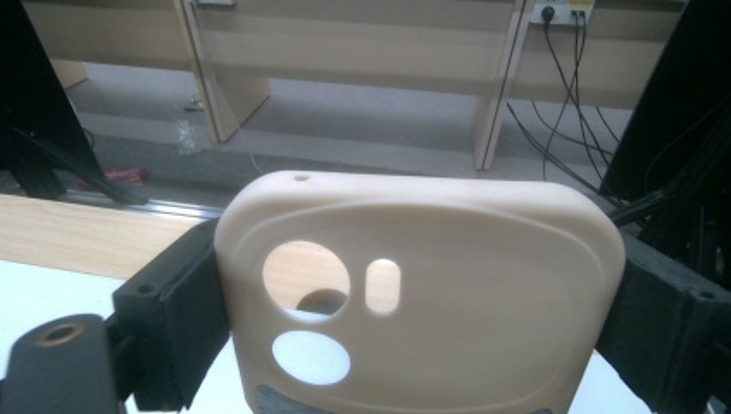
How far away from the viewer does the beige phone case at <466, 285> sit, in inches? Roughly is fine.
The camera is 3in from the beige phone case at <466, 285>.
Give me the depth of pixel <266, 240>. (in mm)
74mm from the camera.
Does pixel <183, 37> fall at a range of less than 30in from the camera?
No
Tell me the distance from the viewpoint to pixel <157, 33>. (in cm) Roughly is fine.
Around 144cm.
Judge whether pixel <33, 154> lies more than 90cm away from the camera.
Yes
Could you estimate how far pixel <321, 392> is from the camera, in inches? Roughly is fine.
Estimated at 3in.
